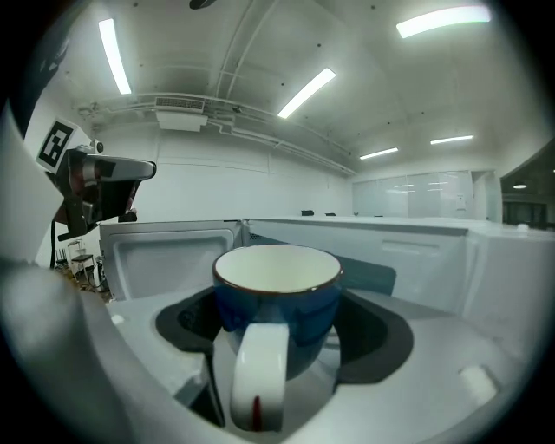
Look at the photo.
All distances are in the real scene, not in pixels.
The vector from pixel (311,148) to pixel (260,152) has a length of 1.99 m.
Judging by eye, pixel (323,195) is 4.72 m from the camera.
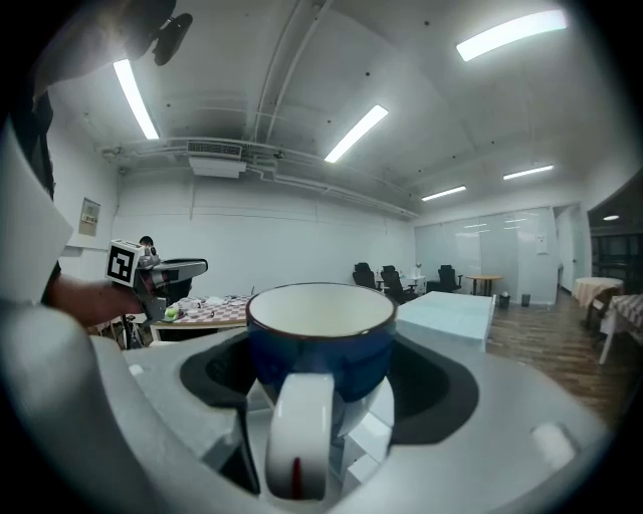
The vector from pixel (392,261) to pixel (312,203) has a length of 3.34 m.
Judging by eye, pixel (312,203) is 3.66 m from the camera.
